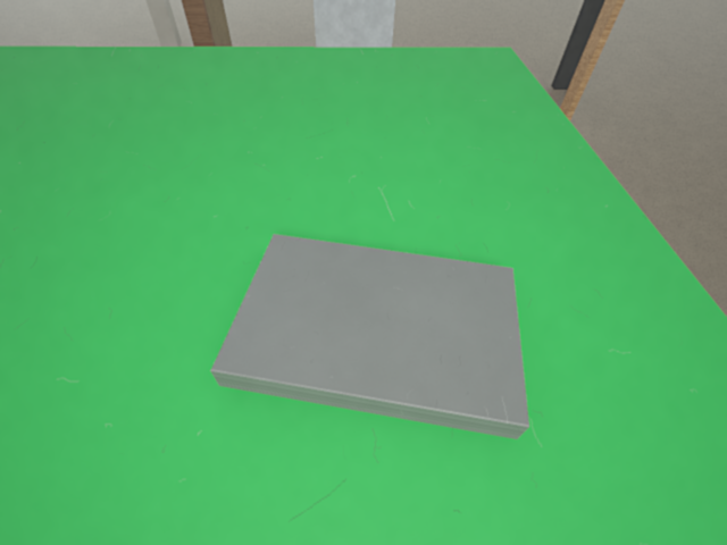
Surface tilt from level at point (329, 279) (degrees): 0
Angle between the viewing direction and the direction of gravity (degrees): 40
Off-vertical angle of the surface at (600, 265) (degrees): 90
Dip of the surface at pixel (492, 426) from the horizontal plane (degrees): 89
